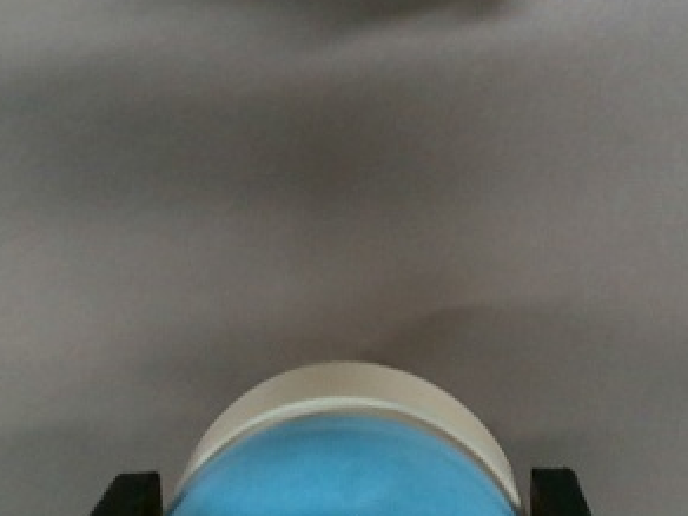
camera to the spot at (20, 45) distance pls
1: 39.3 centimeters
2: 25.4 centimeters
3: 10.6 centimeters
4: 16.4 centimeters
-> 4
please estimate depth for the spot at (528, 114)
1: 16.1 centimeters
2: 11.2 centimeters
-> 1
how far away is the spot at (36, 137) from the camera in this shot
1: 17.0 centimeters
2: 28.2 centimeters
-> 1
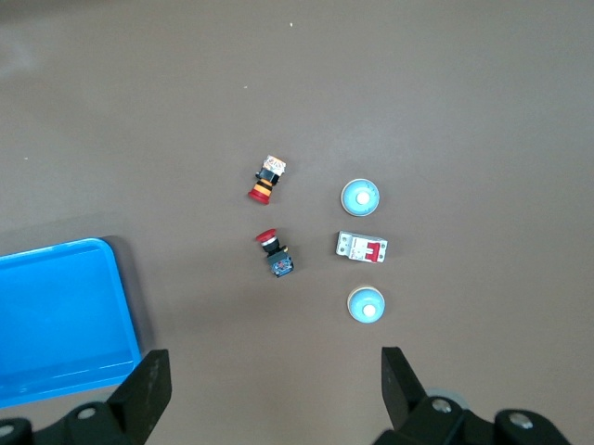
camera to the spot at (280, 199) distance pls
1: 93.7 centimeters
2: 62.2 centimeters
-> 2
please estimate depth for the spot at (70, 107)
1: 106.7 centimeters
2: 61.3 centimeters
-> 2
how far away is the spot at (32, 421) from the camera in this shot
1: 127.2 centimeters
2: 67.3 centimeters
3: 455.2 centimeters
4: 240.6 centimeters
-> 2
